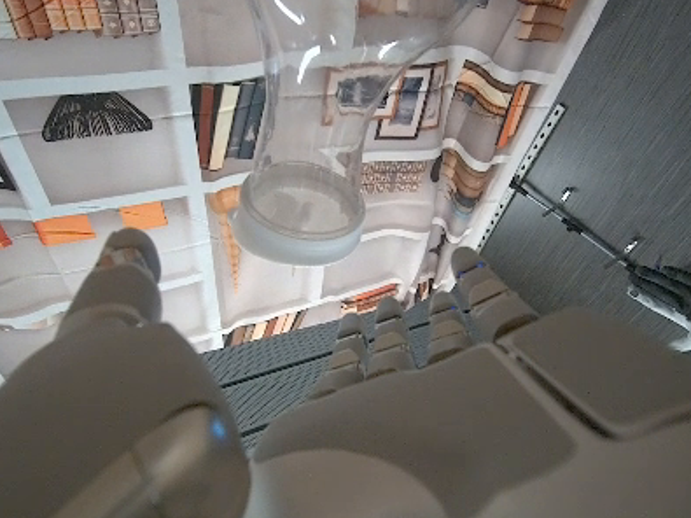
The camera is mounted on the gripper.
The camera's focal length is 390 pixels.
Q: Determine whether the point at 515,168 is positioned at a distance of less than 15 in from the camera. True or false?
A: False.
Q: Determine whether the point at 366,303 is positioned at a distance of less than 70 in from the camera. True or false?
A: True.
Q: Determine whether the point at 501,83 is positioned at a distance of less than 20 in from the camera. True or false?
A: False.
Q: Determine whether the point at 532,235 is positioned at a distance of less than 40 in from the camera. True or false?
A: False.
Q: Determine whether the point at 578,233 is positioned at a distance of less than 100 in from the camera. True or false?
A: True.
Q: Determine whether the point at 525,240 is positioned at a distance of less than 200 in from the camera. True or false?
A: True.
